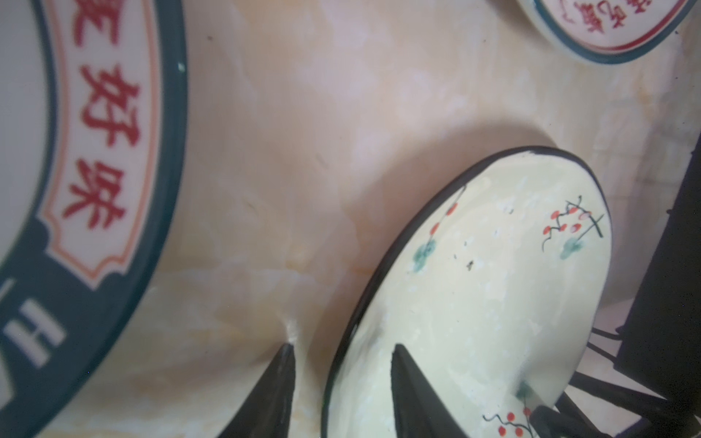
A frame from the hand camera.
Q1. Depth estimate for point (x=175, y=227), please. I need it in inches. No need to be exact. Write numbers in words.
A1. three inches

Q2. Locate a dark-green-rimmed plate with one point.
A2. (x=167, y=152)

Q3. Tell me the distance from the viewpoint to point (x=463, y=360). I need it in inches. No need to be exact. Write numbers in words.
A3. five inches

